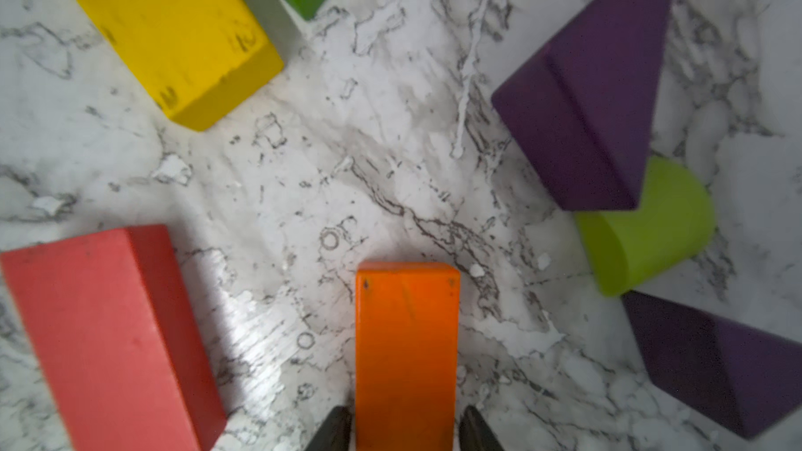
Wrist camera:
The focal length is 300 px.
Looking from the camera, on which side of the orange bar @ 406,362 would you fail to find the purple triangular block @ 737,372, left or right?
Left
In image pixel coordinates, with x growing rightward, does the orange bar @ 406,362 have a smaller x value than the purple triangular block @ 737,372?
Yes
